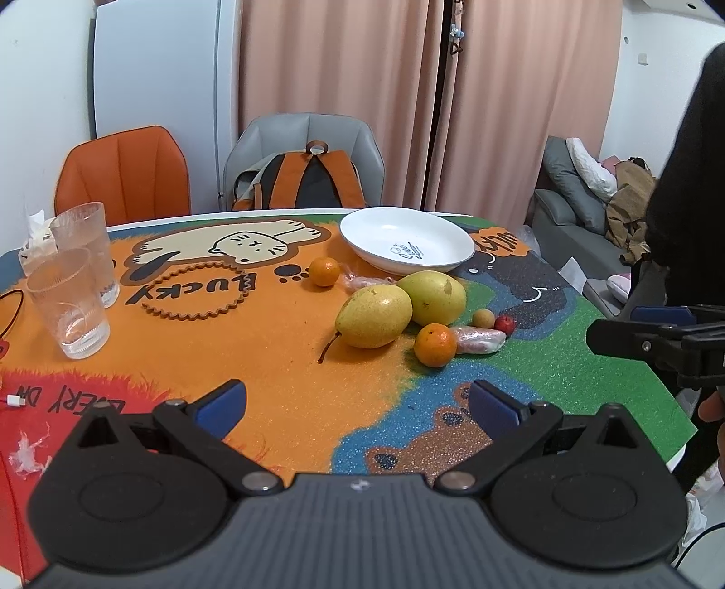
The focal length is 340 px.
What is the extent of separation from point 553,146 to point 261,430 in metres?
2.442

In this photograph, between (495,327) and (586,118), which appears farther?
(586,118)

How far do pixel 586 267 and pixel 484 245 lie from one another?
1.455 meters

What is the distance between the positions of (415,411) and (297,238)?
357mm

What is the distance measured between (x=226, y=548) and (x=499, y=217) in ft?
7.626

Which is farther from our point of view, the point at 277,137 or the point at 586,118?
the point at 586,118

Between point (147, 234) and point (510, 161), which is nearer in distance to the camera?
point (147, 234)

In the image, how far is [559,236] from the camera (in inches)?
71.37

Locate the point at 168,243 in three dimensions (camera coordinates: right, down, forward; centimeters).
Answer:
(-32.5, -9.9, 50.4)

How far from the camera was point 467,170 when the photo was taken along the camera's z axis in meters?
1.789

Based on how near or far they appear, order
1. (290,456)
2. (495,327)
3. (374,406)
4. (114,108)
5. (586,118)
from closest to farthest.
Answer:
1. (290,456)
2. (374,406)
3. (495,327)
4. (114,108)
5. (586,118)

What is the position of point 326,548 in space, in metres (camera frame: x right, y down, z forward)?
(-0.005, 0.039, 0.043)

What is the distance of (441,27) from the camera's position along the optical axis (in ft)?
4.083

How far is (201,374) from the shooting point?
0.295m

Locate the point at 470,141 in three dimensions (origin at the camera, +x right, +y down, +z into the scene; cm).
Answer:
(62.6, -90.5, 167.3)

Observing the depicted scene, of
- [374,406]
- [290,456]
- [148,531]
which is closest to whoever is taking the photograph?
[148,531]

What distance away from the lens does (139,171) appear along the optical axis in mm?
893

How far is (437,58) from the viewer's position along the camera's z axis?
1.350 metres

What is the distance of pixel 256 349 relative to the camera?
332 mm

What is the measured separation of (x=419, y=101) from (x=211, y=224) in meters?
1.424

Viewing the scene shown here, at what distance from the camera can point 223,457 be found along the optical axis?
6.6 centimetres

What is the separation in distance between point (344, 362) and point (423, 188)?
1711mm

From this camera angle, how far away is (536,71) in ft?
4.830
